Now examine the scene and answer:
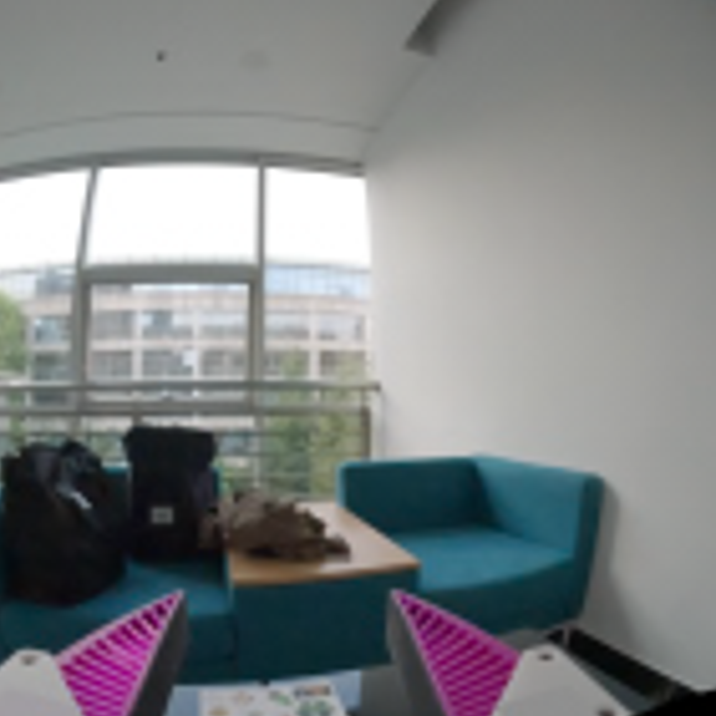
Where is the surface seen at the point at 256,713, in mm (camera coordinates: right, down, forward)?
(-123, 496, 465)

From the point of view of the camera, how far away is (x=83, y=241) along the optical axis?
2805 millimetres

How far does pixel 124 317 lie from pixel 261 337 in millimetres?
1029

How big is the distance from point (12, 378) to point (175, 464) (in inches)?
90.46

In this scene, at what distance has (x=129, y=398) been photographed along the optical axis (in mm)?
2723

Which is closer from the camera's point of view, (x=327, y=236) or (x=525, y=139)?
(x=525, y=139)

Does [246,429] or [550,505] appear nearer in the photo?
[550,505]

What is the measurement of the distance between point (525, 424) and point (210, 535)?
49.20 inches

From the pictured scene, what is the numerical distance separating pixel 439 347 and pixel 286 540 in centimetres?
159.3

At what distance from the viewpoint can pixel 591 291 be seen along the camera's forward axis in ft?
4.494

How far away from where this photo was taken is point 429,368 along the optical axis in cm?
246.8

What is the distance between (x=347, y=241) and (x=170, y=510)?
8.820ft

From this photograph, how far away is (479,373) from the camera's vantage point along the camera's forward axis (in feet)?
6.635

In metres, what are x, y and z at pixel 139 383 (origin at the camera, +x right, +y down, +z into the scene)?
(-1.452, 0.140, 2.727)

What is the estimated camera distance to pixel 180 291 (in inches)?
120.57

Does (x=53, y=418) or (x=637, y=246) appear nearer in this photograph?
(x=637, y=246)

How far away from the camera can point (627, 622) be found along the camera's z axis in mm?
1004

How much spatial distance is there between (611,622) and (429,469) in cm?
96.4

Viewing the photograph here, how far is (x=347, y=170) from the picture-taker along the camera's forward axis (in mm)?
3483

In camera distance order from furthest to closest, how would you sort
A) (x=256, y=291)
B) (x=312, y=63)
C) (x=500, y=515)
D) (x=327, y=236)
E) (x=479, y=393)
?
(x=327, y=236), (x=256, y=291), (x=312, y=63), (x=479, y=393), (x=500, y=515)

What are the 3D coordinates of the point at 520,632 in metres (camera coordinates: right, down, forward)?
(0.357, 0.527, 0.730)

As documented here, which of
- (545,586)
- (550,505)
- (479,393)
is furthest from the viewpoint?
(479,393)

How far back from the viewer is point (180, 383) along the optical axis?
9.251ft
